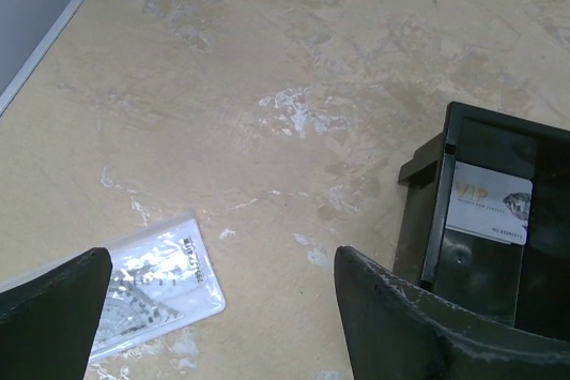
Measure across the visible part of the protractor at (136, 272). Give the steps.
Real size ≈ 7.9 cm
Opposite edges: (123, 238), (160, 335)
Apparent size = √((160 − 123)² + (335 − 238)²) = 104 px
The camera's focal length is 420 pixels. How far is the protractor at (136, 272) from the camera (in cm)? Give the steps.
Distance from the camera = focal length × real size / apparent size = 420 × 7.9 / 104 = 31.9 cm
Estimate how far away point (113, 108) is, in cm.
35.5
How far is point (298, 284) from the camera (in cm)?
32.5
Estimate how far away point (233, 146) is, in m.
0.348
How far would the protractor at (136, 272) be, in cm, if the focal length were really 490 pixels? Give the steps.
Distance from the camera = focal length × real size / apparent size = 490 × 7.9 / 104 = 37.2 cm
